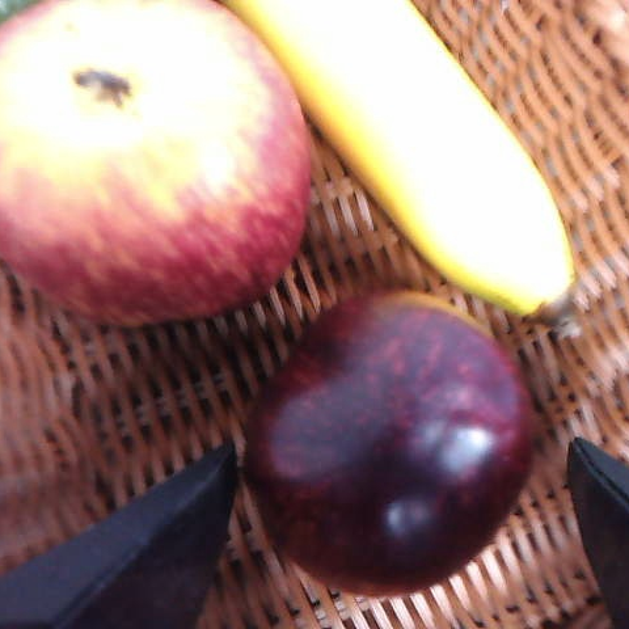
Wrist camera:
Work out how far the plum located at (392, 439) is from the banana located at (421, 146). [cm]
Straight line: 8 centimetres.

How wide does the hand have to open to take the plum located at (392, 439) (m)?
Approximately 0.05 metres.

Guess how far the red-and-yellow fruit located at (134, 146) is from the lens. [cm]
11 centimetres or so.

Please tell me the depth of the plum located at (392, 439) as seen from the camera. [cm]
10 centimetres from the camera.

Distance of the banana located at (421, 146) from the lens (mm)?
The depth is 143 millimetres.

